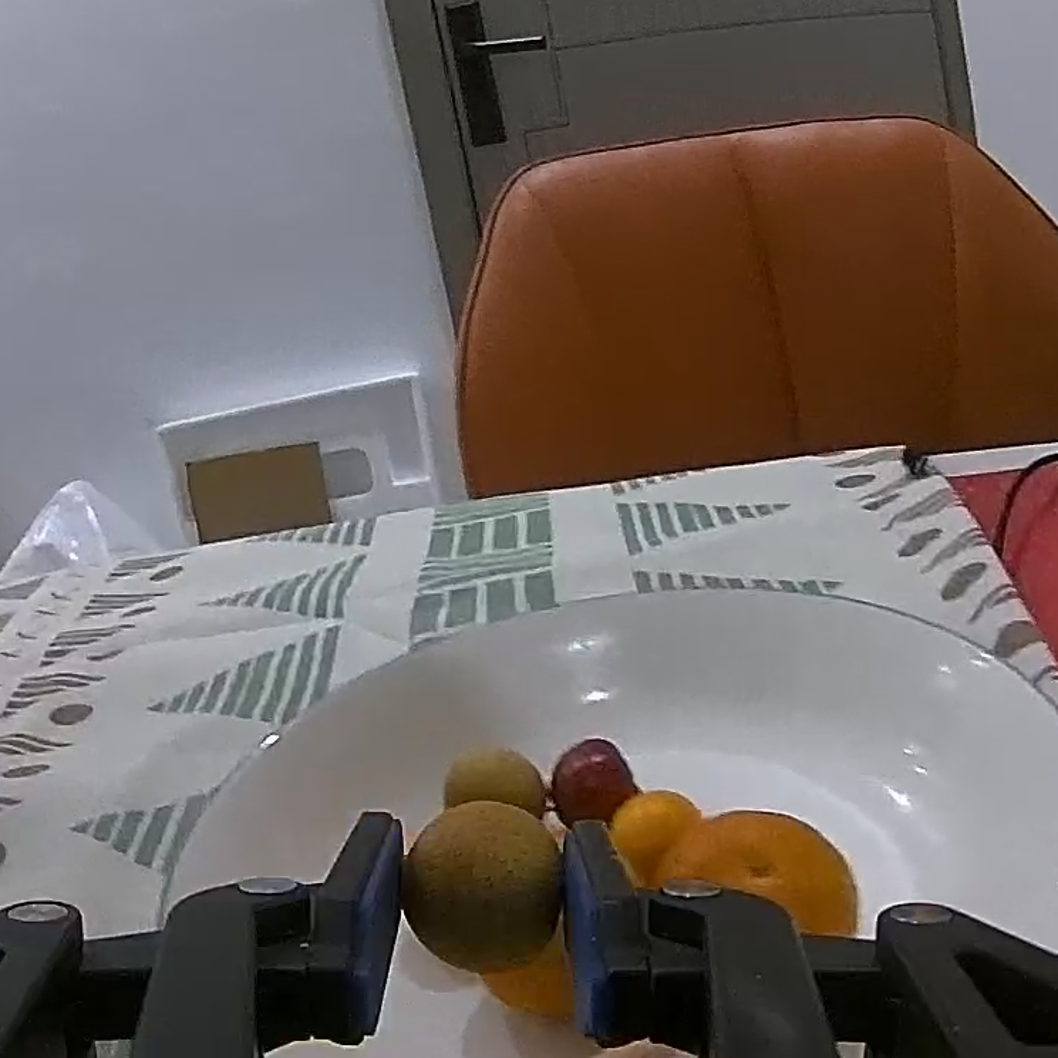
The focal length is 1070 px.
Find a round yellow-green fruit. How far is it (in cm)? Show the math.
Pixel: (487, 863)
Edge pixels: (481, 801), (481, 971)
Size in pixels = 971 - 801 = 170 px
Real size ~ 2.1 cm
Distance from the camera = focal length * real size / size in pixels = 1070 * 2.1 / 170 = 13.2 cm
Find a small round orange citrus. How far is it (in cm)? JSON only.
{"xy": [755, 851], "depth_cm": 19.7}
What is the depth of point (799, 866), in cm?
19.2
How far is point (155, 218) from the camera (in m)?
1.623
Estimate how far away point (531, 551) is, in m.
0.449
